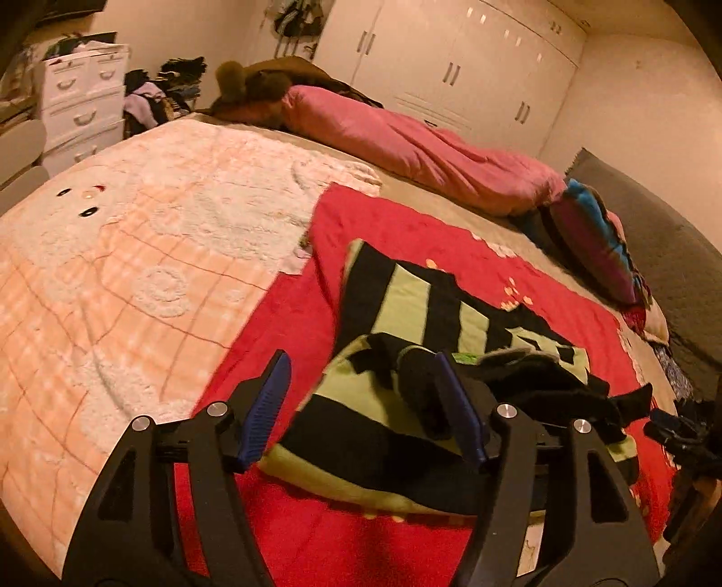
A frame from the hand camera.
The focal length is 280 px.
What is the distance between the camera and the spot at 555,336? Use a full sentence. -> Seen from the camera, the spot at 555,336 lies at a depth of 14.2 inches.
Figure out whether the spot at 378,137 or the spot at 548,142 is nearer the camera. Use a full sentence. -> In this photo, of the spot at 548,142 and the spot at 378,137, the one closer to the camera is the spot at 378,137.
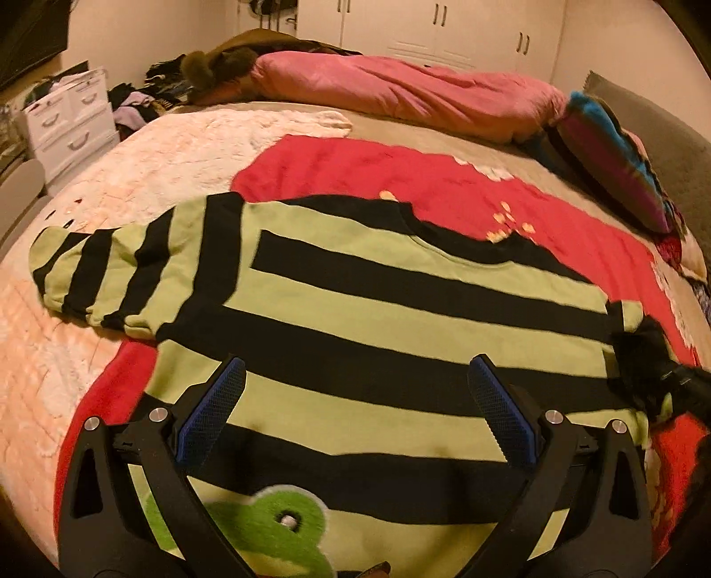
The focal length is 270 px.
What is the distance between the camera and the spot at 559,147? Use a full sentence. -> Seen from the camera, the spot at 559,147 lies at a depth of 20.3 inches.
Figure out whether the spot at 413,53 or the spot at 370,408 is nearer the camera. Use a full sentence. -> In this photo, of the spot at 370,408 and the spot at 413,53, the one closer to the camera is the spot at 370,408.
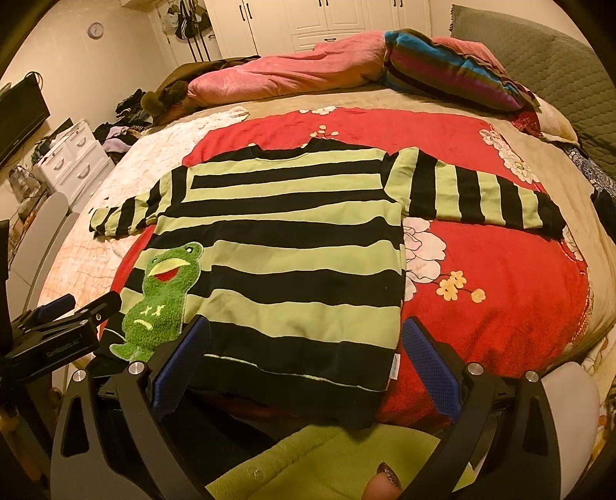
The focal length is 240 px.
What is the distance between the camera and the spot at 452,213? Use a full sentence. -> Seen from the camera, the spot at 452,213 lies at a depth of 12.0 inches.
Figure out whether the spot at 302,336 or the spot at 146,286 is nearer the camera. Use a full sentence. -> In this photo, of the spot at 146,286 and the spot at 302,336, the one closer to the camera is the spot at 302,336.
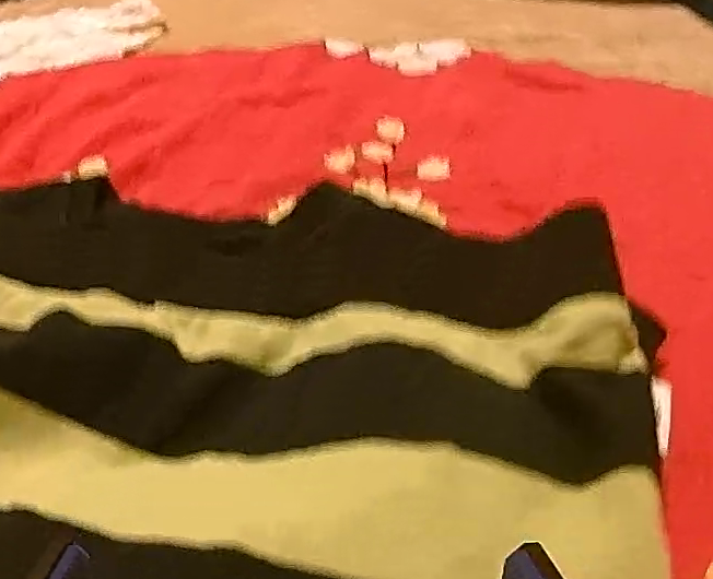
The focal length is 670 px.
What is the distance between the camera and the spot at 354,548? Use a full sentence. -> Seen from the camera, the spot at 354,548 lies at a depth of 6.1 inches.
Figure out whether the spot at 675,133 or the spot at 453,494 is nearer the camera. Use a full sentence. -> In this photo, of the spot at 453,494 and the spot at 675,133, the one closer to the camera is the spot at 453,494.
